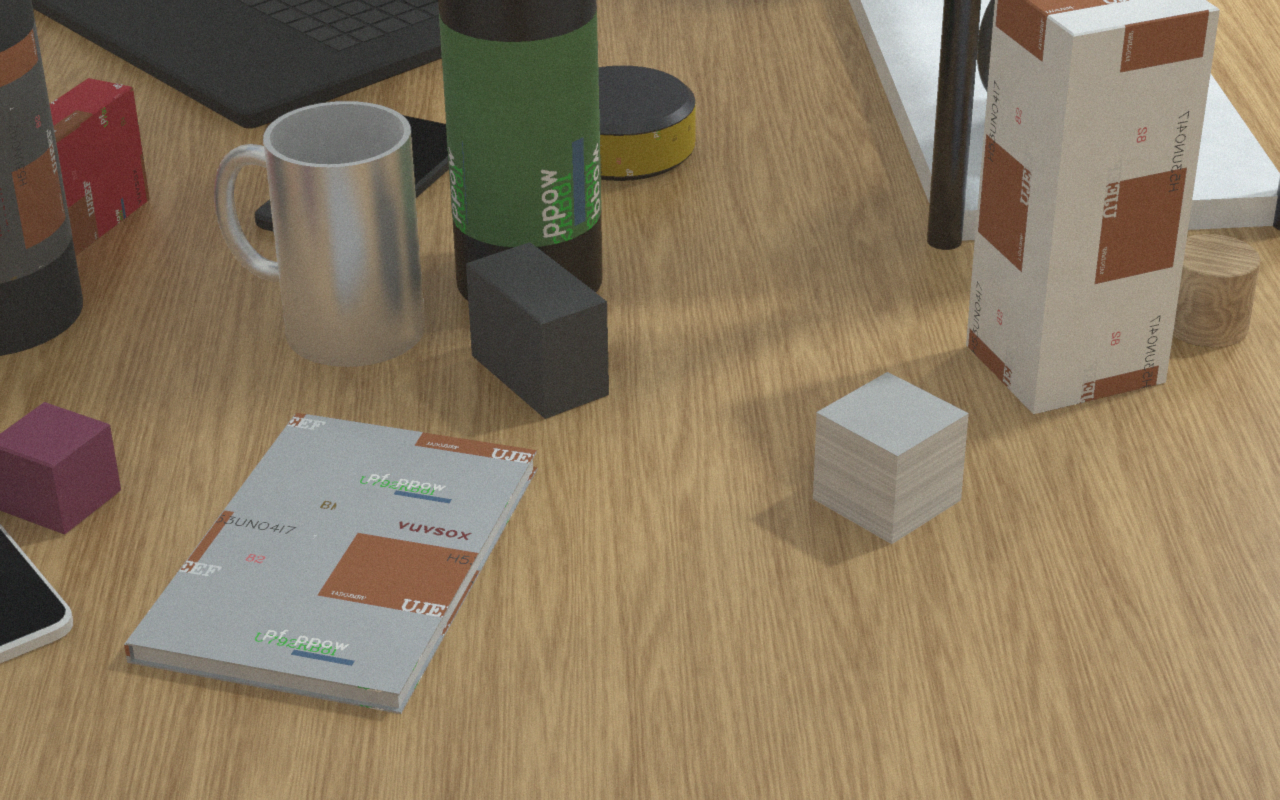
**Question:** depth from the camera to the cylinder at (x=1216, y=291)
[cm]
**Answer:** ~106.4 cm

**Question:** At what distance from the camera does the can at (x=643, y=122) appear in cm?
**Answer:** ~121.6 cm

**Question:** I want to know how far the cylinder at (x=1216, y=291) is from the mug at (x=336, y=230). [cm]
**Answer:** ~42.3 cm

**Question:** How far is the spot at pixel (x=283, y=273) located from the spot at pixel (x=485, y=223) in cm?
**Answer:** ~10.2 cm

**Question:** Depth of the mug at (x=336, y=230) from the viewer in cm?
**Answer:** ~103.3 cm

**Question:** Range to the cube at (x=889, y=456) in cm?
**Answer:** ~93.0 cm

